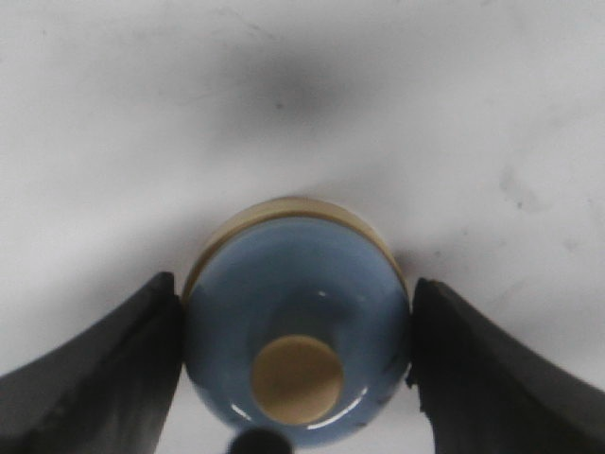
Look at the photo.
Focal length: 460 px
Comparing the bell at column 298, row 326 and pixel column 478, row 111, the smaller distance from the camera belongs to the bell at column 298, row 326.
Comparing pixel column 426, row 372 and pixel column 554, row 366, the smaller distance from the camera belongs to pixel column 554, row 366.
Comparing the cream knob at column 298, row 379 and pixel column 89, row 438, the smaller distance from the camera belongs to pixel column 89, row 438.
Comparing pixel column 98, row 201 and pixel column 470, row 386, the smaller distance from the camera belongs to pixel column 470, row 386.
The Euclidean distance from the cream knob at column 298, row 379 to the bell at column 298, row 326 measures 1.0 centimeters.
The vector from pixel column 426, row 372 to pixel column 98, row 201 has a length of 9.6 centimeters.
